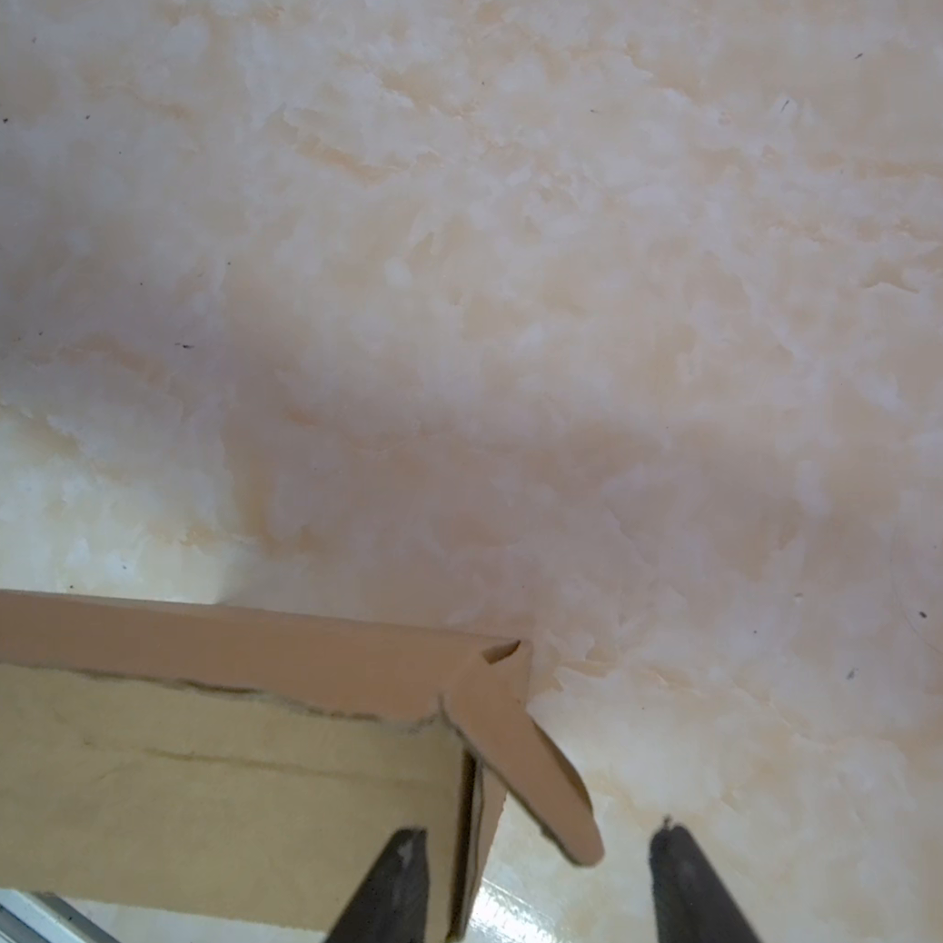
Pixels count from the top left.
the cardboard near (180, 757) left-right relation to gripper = left
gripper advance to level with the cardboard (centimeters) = 3.4
